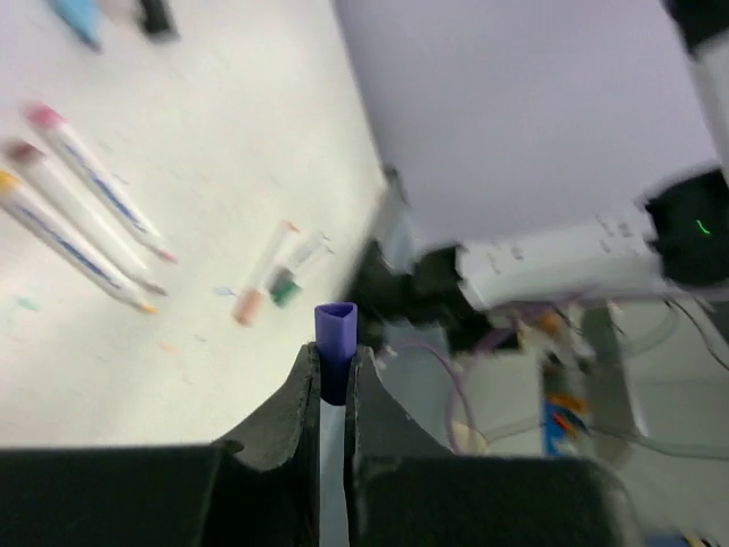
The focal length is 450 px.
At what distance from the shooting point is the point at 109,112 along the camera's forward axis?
10.42 inches

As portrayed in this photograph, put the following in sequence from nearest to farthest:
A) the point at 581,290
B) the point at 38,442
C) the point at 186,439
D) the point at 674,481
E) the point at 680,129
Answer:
1. the point at 38,442
2. the point at 186,439
3. the point at 581,290
4. the point at 680,129
5. the point at 674,481

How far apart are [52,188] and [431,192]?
0.652 m

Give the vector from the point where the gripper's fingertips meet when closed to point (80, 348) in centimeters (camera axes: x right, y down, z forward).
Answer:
(-14.9, 1.4, 8.8)

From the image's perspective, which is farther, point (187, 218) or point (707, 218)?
point (707, 218)

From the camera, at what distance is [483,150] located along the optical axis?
736 mm

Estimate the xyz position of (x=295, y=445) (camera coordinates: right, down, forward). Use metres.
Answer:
(-0.012, 0.027, 0.072)

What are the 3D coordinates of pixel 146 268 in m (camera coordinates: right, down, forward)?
(-0.141, -0.005, 0.276)

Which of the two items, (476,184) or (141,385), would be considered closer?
(141,385)

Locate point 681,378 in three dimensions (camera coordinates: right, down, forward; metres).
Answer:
(1.879, 0.616, 2.659)

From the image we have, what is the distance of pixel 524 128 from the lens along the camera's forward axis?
69.7cm

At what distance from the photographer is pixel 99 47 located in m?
0.263

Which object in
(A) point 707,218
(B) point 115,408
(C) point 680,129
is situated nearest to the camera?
(B) point 115,408

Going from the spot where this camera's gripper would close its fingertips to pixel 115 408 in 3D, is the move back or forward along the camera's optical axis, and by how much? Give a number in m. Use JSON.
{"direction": "forward", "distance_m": 0.105}

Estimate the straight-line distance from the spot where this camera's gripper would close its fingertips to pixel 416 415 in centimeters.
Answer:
66.4

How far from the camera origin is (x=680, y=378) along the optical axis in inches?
104.77

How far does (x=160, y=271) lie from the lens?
0.291 meters

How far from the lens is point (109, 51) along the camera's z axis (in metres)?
0.268

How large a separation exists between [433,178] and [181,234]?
1.824 feet

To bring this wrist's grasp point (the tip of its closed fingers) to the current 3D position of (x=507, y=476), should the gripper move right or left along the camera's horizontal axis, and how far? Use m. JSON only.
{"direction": "right", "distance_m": 0.018}

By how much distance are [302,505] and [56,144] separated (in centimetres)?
25.6

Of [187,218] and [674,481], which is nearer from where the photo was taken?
[187,218]

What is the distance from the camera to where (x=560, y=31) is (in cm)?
60.3

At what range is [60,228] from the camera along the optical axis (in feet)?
0.738

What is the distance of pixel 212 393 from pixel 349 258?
0.288 m

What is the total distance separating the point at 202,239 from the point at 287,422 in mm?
275

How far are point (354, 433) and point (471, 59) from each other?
2.254 ft
